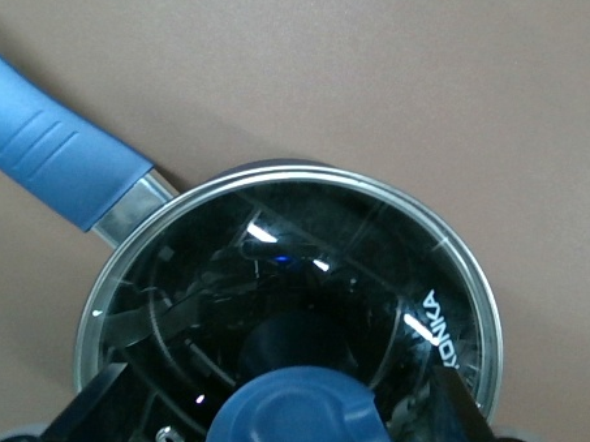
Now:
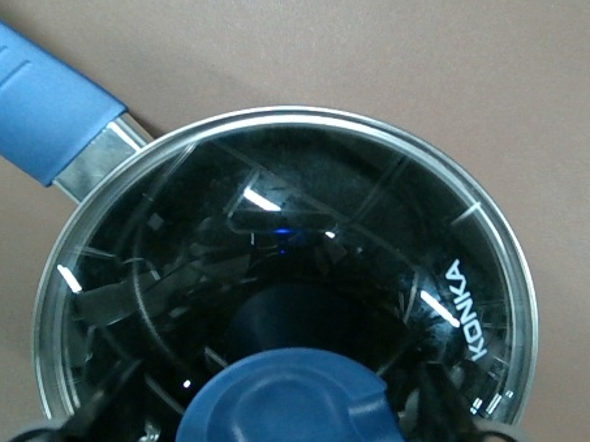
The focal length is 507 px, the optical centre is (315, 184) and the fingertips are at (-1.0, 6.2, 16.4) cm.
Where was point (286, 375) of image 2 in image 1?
[293, 389]
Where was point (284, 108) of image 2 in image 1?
[288, 167]
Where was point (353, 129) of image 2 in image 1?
[346, 183]
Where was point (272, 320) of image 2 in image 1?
[279, 342]
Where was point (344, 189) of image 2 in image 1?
[336, 225]
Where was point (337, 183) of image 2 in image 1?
[330, 219]
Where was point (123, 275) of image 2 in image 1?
[140, 302]
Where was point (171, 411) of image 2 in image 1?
[181, 421]
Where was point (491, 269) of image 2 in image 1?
[462, 293]
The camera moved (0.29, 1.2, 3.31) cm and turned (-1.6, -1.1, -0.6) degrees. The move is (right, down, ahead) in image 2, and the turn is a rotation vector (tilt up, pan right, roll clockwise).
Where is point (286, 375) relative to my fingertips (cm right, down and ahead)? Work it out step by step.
In image 1: (293, 389)
Lens distortion: small
With the camera's turn undone = (293, 389) rotated by (1.6, 1.1, 0.6) degrees = (301, 372)
Shift in x = 301 - 286 = 15 px
Pixels from centre = 301 - 315 = -14 px
Depth = (focal length * move right - pixels from centre * move ahead) / shift = (507 * 0.29 - (-14) * 3.31) / 15 = (147.03 - (-46.34)) / 15 = 193.37 / 15 = 12.9 cm
Right of the camera = (x - centre x) * depth / focal length = (286 - 315) * 12.9 / 507 = -0.7 cm
Down from the camera = (y - centre y) * depth / focal length = (375 - 184) * 12.9 / 507 = 4.9 cm
From the fingertips = (right, down, depth) - fingertips = (-0.7, 4.9, 12.9) - (-1.0, 6.2, 16.4) = (0.3, -1.3, -3.5) cm
If I closed now, would that point be between the fingertips? maybe
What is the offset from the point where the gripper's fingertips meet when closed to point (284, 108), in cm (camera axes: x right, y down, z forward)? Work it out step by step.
In image 1: (288, 167)
Lens distortion: small
With the camera's turn undone = (288, 167) rotated by (1.6, 1.1, 0.6) degrees = (298, 153)
Shift in y = 153 - 108 = 45 px
Pixels from centre = 153 - 184 = -31 px
Depth = (focal length * move down - pixels from centre * move ahead) / shift = (507 * 1.2 - (-31) * 3.31) / 45 = (608.4 - (-102.61)) / 45 = 711.01 / 45 = 15.8 cm
Right of the camera = (x - centre x) * depth / focal length = (284 - 315) * 15.8 / 507 = -1.0 cm
Down from the camera = (y - centre y) * depth / focal length = (108 - 184) * 15.8 / 507 = -2.4 cm
From the fingertips = (right, down, depth) - fingertips = (-1.0, -2.4, 15.8) - (-1.0, 6.2, 16.4) = (0.0, -8.6, -0.6) cm
If I closed now, would that point be between the fingertips? no
